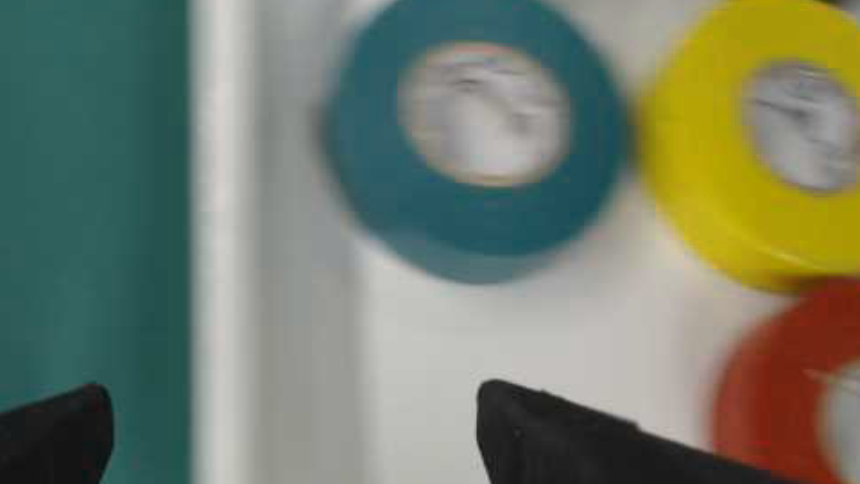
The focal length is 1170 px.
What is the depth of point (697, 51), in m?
0.28
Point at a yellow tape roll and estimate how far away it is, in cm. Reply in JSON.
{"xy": [764, 113], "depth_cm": 30.0}
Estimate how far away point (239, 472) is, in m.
0.21
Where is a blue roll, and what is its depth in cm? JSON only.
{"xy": [477, 113], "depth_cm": 28.3}
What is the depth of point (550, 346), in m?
0.27
